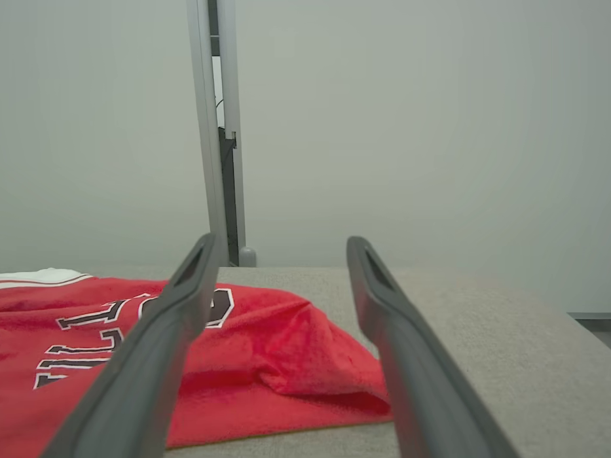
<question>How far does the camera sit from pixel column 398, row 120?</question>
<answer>634 mm</answer>
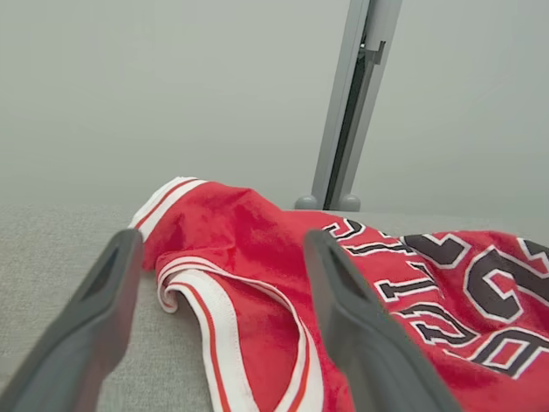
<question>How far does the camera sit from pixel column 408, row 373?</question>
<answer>69 mm</answer>
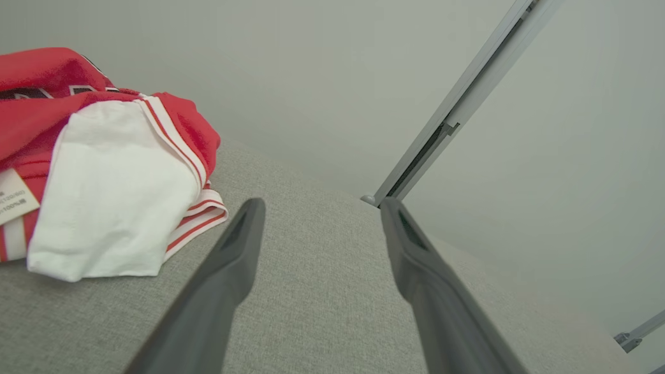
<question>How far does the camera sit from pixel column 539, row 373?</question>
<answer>337 mm</answer>
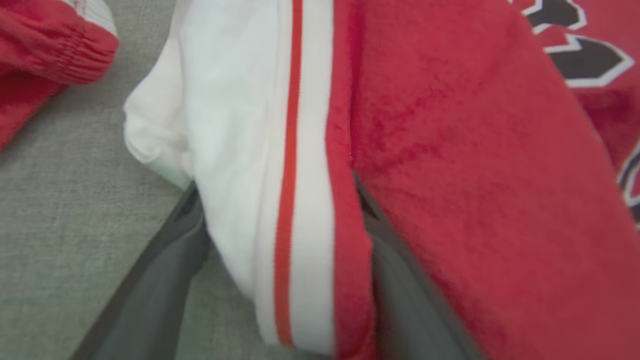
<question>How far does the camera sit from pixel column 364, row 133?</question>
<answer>98 mm</answer>
